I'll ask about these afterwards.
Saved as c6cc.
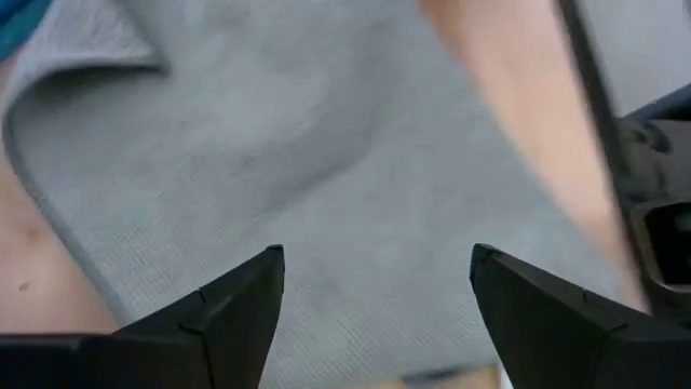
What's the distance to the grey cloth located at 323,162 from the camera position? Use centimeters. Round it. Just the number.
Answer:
16
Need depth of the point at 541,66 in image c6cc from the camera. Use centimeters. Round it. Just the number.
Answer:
20
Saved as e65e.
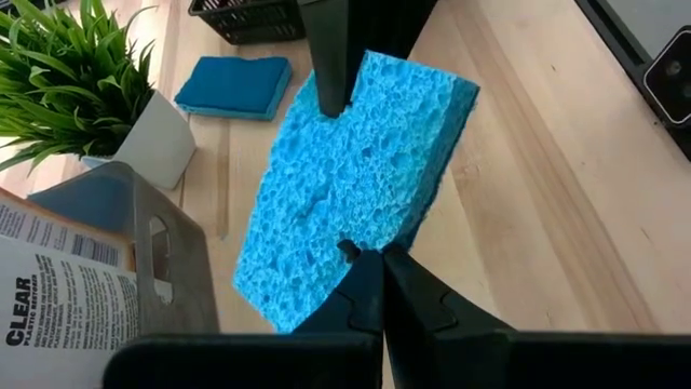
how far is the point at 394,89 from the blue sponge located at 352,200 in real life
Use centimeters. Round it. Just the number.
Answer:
3
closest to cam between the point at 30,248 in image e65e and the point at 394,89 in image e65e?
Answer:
point at 394,89 in image e65e
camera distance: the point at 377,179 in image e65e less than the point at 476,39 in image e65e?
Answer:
Yep.
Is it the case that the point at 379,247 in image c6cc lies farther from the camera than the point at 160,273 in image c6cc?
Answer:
Yep.
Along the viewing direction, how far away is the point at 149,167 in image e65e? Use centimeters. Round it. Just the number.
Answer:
27
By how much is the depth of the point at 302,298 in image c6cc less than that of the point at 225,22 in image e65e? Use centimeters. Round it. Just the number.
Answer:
19
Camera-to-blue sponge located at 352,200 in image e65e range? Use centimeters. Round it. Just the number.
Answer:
10
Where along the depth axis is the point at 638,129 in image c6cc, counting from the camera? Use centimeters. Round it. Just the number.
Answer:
20
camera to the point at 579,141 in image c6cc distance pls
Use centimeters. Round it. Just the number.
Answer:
19
